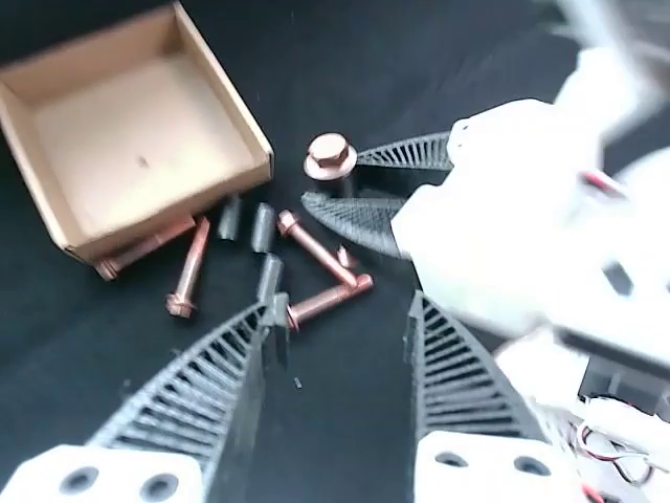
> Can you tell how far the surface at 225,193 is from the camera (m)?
0.373 m
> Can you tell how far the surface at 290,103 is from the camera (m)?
0.442 m
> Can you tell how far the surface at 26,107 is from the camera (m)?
0.395 m
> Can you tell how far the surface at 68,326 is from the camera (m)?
0.346 m
